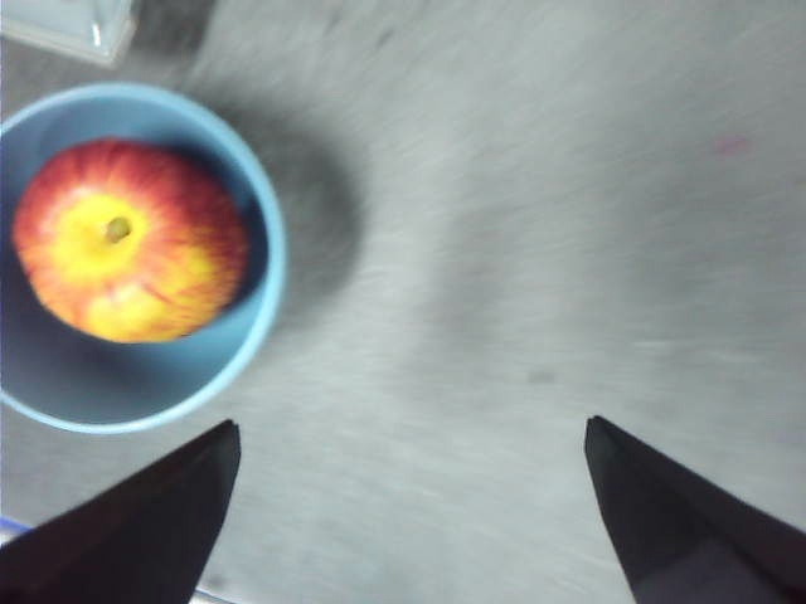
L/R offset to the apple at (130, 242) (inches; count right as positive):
-3.7
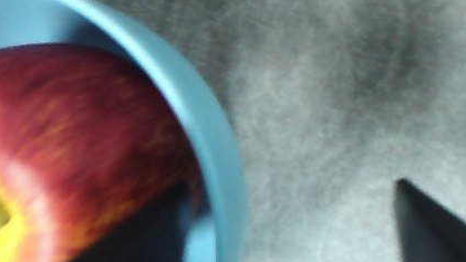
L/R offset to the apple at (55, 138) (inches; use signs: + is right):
-1.9
